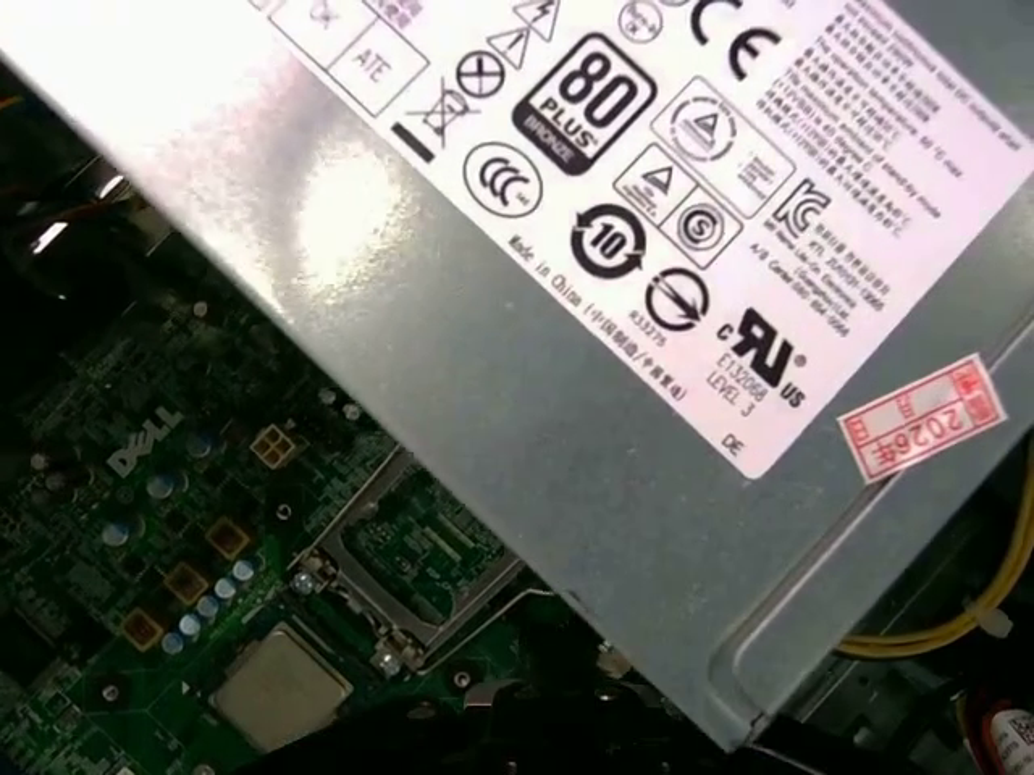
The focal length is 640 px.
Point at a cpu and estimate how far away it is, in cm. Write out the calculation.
Pixel: (278, 687)
Edge pixels: (241, 732), (319, 654)
Size in pixels = sqrt((319 - 241)^2 + (732 - 654)^2) = 110 px
Real size ≈ 3.3 cm
Depth = focal length * real size / size in pixels = 640 * 3.3 / 110 = 19.2 cm
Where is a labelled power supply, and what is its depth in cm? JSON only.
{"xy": [566, 323], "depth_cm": 5.8}
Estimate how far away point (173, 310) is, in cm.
19.6
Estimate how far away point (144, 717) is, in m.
0.19
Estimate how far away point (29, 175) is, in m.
0.15
